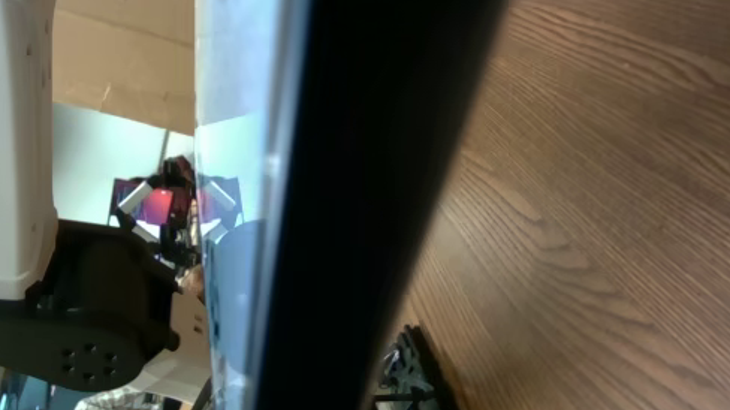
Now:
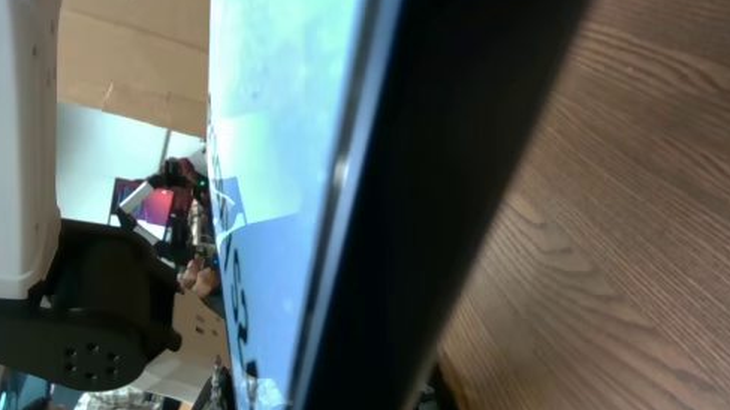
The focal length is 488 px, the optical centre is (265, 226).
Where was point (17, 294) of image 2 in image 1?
[14, 294]
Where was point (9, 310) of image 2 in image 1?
[7, 311]
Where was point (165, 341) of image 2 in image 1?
[163, 341]
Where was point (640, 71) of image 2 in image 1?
[637, 67]
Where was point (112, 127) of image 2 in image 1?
[111, 128]
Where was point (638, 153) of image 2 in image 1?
[635, 149]
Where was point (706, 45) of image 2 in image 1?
[702, 41]
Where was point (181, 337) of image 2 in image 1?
[179, 337]
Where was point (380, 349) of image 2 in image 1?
on the gripper
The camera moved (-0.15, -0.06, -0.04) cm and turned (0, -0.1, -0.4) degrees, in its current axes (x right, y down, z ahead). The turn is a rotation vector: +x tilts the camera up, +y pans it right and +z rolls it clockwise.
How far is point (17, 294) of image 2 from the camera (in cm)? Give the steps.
In image 1: (14, 294)
Lens distortion: small
Without the rotation = (14, 294) rotated by (0, 0.1, 0.4) degrees = (15, 292)
Disparity in x = 15 - 17 = -2 px, too small to triangulate
Estimated depth ≈ 26.2 cm
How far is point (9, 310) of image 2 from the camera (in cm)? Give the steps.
In image 1: (7, 311)
Lens distortion: small
Without the rotation = (7, 311) rotated by (0, 0.1, 0.4) degrees = (8, 309)
Disparity in x = 8 - 9 = -1 px, too small to triangulate
Estimated depth ≈ 26.1 cm
